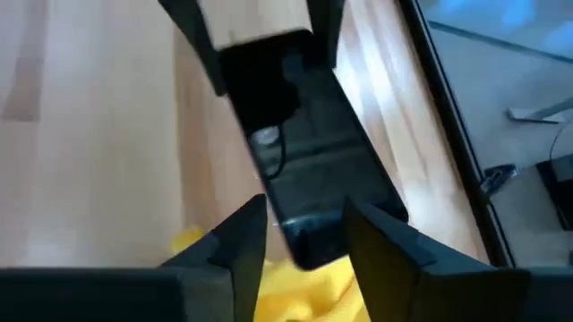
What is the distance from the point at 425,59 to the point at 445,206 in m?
0.209

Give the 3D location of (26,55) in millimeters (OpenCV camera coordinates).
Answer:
(-188, -77, 210)

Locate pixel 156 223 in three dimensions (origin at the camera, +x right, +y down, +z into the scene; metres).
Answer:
(-0.093, 0.044, 0.210)

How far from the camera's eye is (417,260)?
0.201ft

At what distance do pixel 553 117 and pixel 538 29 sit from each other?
42.77 inches

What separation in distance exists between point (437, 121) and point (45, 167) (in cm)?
41.7

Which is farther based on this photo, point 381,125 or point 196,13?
point 381,125

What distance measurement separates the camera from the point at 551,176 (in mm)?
1986

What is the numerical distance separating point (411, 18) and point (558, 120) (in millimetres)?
2714

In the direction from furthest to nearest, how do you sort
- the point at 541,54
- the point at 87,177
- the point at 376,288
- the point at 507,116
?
1. the point at 541,54
2. the point at 507,116
3. the point at 87,177
4. the point at 376,288

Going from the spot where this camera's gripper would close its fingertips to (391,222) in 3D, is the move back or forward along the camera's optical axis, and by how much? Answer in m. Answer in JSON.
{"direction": "back", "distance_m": 0.027}

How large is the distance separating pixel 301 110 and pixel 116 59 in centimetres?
16.9

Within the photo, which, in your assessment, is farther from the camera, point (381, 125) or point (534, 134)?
point (534, 134)

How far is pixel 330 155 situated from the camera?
0.538 ft

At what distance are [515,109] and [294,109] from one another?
2621 mm

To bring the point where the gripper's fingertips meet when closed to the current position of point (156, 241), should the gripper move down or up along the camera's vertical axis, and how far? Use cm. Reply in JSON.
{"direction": "down", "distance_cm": 3.8}

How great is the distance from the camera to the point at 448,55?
2012 millimetres

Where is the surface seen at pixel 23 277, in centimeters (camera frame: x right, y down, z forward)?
(-3.2, 1.4, 3.5)

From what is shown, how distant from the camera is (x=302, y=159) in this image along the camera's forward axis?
16.2cm

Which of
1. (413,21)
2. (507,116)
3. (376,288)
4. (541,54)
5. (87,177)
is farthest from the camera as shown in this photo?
(541,54)

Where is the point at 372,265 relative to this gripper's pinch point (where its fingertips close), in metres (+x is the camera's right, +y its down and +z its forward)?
(0.014, 0.011, -0.028)

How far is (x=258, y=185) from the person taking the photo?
25.2 centimetres

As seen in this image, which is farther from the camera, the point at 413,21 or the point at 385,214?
the point at 413,21

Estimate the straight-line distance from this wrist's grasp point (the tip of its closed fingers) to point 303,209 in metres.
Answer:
0.044

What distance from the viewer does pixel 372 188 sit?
0.519 ft

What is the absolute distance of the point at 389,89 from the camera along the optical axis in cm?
36.5

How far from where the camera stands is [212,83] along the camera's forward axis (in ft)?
0.574
